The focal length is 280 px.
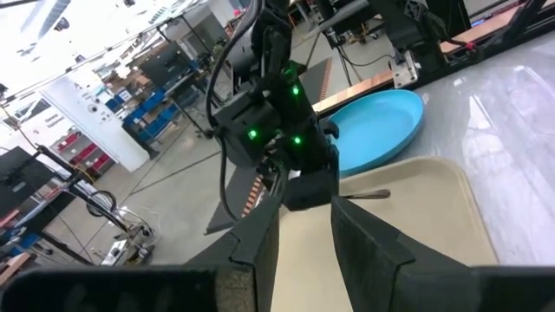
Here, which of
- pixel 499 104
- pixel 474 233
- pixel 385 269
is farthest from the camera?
pixel 499 104

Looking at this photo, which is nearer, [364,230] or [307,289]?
[364,230]

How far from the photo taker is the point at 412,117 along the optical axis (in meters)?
0.550

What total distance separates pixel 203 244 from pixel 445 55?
2.172 m

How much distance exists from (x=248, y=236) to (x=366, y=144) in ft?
1.792

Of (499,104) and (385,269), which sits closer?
(385,269)

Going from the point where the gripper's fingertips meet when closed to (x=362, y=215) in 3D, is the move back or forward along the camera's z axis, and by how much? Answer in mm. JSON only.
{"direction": "back", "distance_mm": 24}

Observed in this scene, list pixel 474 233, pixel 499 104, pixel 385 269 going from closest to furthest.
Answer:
pixel 385 269
pixel 474 233
pixel 499 104

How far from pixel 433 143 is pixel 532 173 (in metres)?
0.152

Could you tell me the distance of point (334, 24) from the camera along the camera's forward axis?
1.046 meters

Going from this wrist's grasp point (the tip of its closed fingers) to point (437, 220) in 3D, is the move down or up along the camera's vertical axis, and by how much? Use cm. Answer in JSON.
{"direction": "down", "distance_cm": 6.3}

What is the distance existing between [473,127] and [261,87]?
0.366 m

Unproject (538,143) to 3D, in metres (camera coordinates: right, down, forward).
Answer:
(0.345, -0.021, 0.371)

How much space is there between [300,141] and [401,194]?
0.638 ft

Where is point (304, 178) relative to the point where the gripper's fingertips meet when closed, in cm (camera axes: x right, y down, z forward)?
(2.3, 0.8, 26.4)

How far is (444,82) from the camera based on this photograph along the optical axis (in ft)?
1.927

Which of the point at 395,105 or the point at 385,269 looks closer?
the point at 385,269

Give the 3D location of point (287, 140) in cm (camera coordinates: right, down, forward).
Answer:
(0.9, -2.3, 36.0)

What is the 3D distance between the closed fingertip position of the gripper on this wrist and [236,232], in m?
0.042

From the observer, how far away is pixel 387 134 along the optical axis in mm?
564

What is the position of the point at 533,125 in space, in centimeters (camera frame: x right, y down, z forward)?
(35.9, -4.8, 39.3)

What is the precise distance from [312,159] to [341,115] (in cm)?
37.1

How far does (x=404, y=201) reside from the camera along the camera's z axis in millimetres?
422

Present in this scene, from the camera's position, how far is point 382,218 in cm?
42.2

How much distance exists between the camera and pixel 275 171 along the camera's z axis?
395mm

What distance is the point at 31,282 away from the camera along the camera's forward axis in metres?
0.035

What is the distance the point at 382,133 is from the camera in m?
0.571
